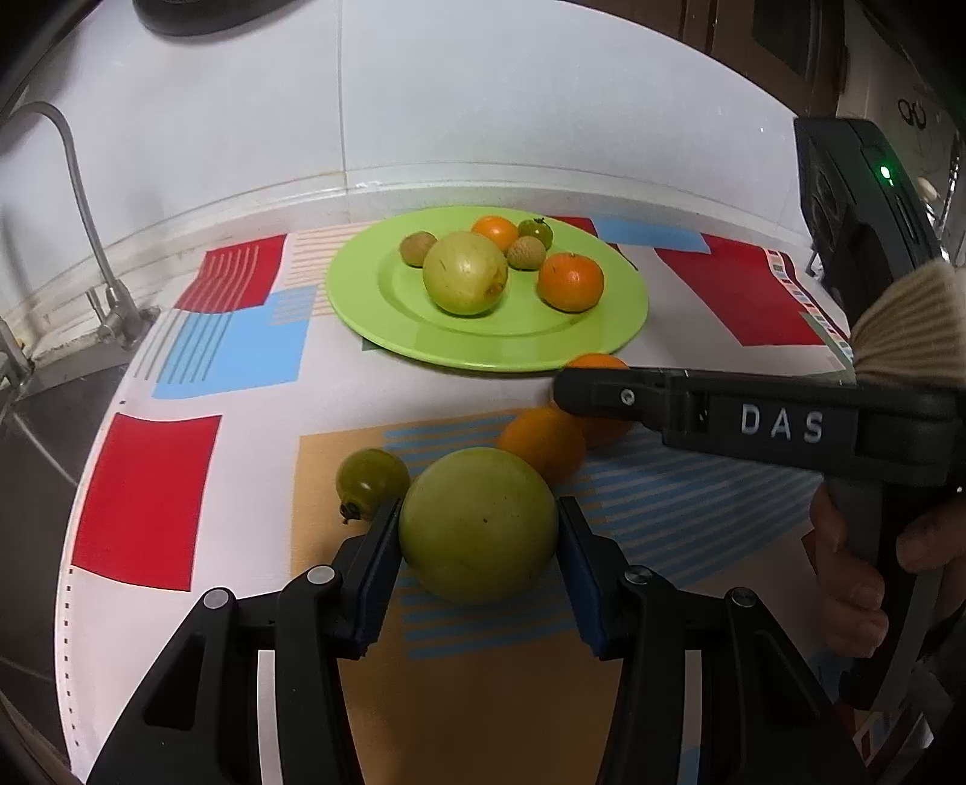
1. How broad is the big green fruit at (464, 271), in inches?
1.9 in or so.
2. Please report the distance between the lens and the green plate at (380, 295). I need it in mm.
The camera is 217 mm from the green plate at (380, 295).
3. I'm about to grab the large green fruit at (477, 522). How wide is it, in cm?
4.4 cm wide.
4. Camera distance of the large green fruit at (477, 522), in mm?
Estimated at 89 mm.
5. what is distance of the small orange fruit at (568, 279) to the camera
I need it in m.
It's about 0.210 m away.
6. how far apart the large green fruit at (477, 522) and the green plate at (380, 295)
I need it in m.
approx 0.173 m
